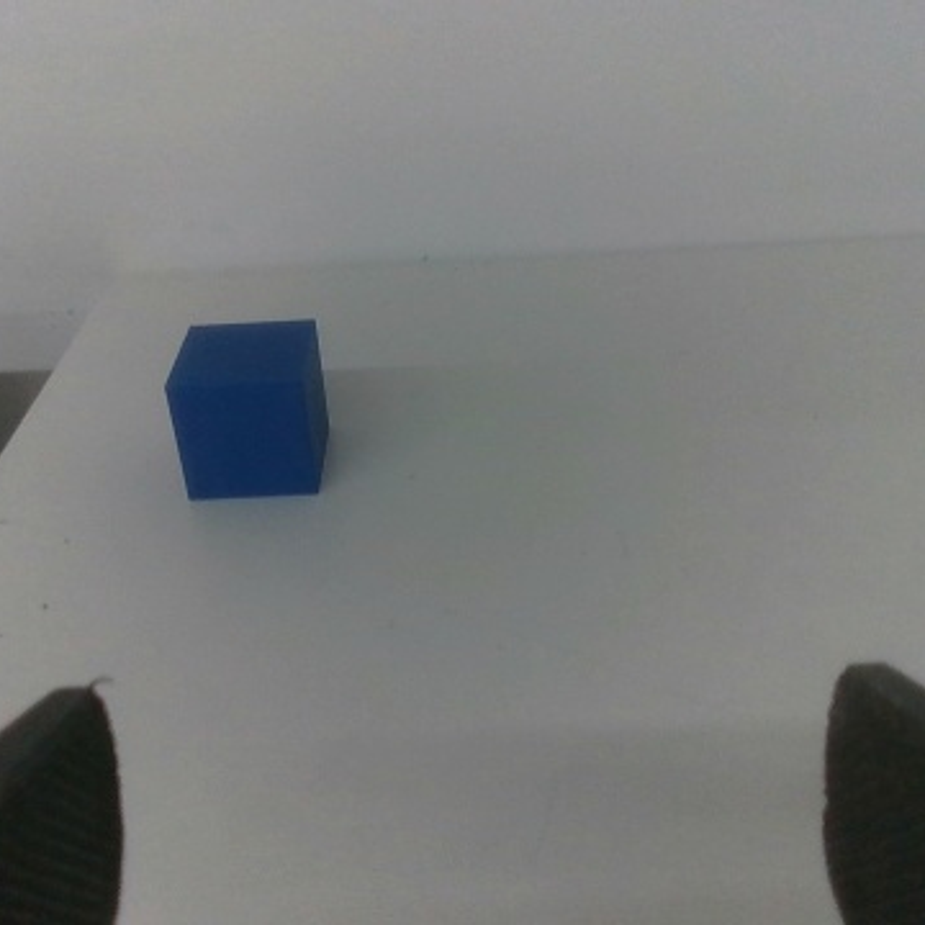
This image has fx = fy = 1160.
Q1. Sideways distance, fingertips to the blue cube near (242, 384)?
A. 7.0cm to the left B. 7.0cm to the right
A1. A

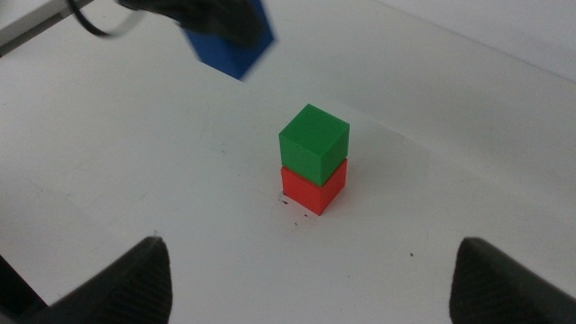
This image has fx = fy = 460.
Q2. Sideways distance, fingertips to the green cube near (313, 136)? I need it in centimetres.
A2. 1.8cm to the right

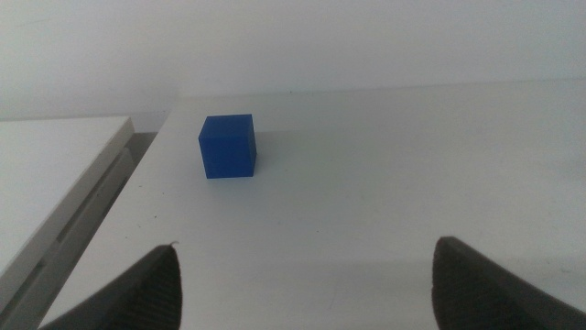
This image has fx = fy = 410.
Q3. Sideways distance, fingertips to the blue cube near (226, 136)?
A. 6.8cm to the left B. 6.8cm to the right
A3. A

